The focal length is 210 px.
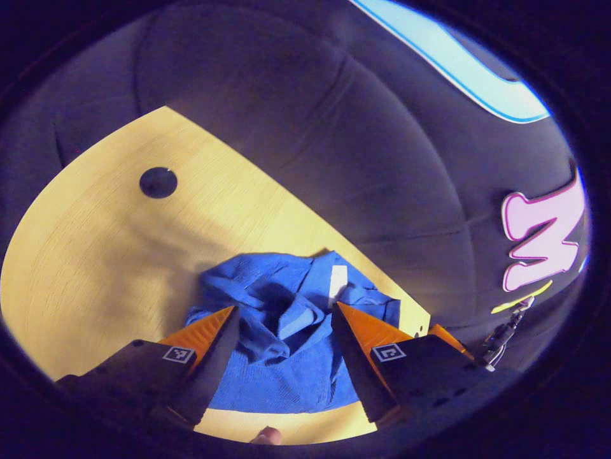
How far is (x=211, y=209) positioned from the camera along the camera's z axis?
0.30 m

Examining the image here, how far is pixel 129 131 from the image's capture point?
22.4cm

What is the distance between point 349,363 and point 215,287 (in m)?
0.20

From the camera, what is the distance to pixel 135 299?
0.18 meters

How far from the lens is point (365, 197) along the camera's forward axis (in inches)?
11.95

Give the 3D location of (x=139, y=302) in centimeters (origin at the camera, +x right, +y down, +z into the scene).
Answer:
(-21.3, 10.7, 18.2)

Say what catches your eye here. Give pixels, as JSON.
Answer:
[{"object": "tabletop", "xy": [158, 182]}, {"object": "small white neck label", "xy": [337, 280]}, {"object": "pale wooden table", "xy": [88, 268]}, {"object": "blue knitted garment", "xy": [284, 356]}]

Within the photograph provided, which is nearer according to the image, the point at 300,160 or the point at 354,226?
the point at 300,160

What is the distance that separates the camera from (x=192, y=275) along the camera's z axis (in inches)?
9.77

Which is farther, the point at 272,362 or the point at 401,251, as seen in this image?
the point at 401,251

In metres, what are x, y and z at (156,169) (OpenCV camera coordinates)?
(-0.243, -0.117, 0.258)

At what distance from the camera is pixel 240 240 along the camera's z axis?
0.31m

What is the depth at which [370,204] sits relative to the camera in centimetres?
31.3

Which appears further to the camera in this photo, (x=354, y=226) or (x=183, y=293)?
(x=354, y=226)

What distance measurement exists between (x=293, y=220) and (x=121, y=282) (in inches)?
12.56

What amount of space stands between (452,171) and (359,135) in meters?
0.14

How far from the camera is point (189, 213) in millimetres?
275

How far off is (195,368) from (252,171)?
363mm
